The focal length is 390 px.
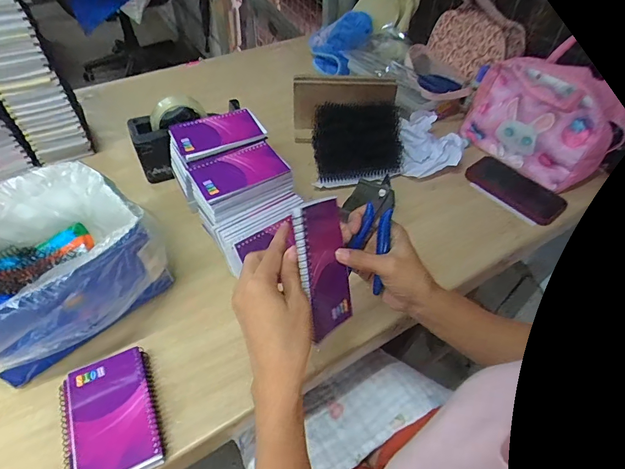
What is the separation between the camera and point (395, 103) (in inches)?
31.64

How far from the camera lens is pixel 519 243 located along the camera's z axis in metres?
0.65

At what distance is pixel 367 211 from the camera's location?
41.3 centimetres

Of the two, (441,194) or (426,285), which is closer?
(426,285)

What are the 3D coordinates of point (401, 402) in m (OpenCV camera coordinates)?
(0.141, 0.266, 0.612)

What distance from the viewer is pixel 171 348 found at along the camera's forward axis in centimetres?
49.9

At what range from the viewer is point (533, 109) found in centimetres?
71.3

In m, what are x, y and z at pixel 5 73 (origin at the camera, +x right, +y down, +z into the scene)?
(-0.467, -0.245, 0.589)

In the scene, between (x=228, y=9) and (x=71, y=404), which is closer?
(x=71, y=404)

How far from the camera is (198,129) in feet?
2.04

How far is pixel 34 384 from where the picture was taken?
46.9 centimetres

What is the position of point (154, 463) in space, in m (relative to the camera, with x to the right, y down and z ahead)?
(-0.169, 0.245, 0.413)

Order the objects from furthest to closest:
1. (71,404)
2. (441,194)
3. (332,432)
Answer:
(441,194) → (332,432) → (71,404)

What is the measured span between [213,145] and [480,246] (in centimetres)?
46.7

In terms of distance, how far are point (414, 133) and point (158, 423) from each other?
2.215 ft

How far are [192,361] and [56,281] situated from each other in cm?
18.5

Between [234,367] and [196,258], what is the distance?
198 millimetres

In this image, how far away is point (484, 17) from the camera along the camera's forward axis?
88.8 centimetres

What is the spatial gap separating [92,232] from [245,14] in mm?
1942

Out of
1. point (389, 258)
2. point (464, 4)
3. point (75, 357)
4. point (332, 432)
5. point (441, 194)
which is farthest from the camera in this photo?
point (464, 4)

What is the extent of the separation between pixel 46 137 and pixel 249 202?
1.400ft

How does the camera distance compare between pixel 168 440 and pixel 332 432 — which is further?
pixel 332 432

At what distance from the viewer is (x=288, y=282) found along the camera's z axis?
0.34m
